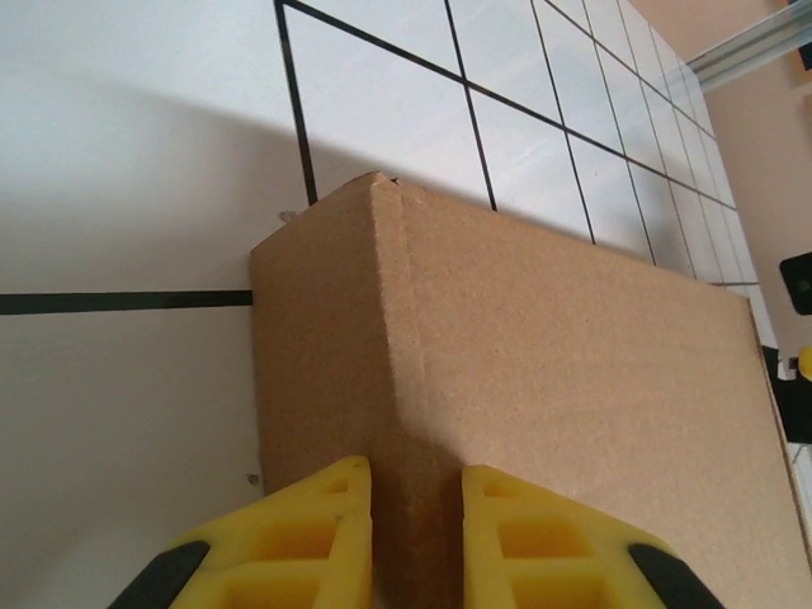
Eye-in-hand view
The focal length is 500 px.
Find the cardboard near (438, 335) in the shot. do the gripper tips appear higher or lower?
Lower.
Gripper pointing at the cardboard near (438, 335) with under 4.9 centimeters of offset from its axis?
Yep.
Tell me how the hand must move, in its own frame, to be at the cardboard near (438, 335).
Right 0.5 centimeters, up 2.3 centimeters, forward 1.8 centimeters.
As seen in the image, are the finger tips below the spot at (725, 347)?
Yep.
